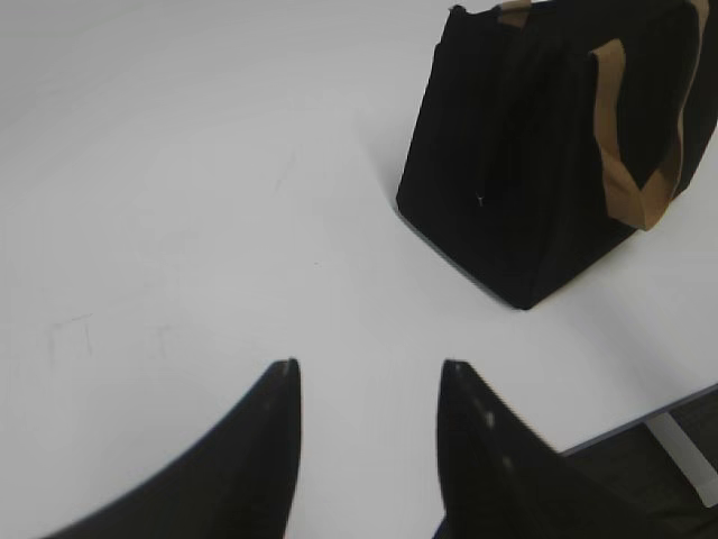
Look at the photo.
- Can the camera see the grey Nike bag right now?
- no
- which is deeper the bag at (x=526, y=156) or the surface at (x=395, y=29)
- I'd go with the surface at (x=395, y=29).
- How far would I have to move to get from the surface at (x=39, y=144) to the surface at (x=442, y=96) in a straight line?
- It comes to 43 centimeters.
